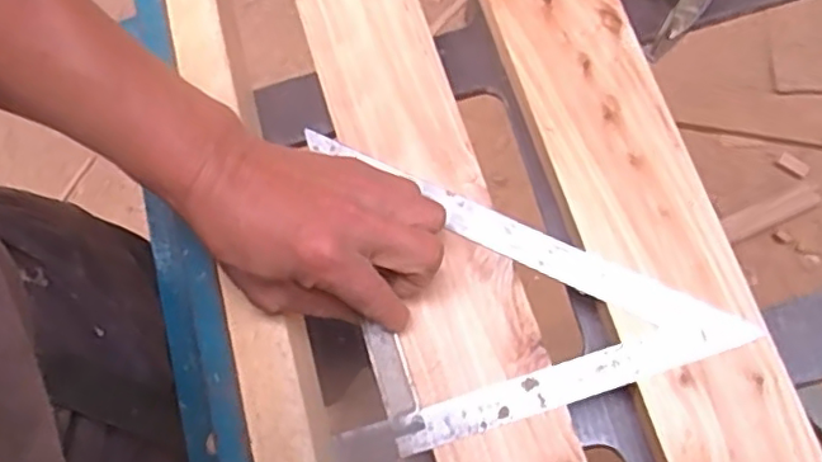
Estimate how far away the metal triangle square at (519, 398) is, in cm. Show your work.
Edge pixels: (304, 135), (764, 335)
Actual size ≈ 29.0 cm
Size in pixels = sqrt((764 - 304)^2 + (335 - 135)^2) = 502 px
Focal length ≈ 710 px
Depth = focal length * actual size / size in pixels = 710 * 29.0 / 502 = 41.0 cm
